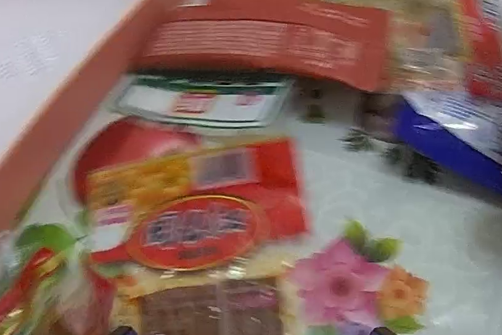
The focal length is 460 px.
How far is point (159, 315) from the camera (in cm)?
17.6
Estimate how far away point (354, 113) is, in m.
0.23
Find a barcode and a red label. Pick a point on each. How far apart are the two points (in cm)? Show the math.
Barcode: at (220, 168), depth ~ 21.4 cm
Red label: at (196, 232), depth ~ 19.7 cm
Difference in the image plane ~ 3.1 cm
Depth difference = 21.4 - 19.7 = 1.7 cm
Distance = sqrt(difference in the image plane**2 + depth difference**2) = sqrt(3.1**2 + 1.7**2) = 3.5 cm
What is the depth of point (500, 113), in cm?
19.7
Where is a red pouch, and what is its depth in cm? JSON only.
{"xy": [244, 29], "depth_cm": 22.4}
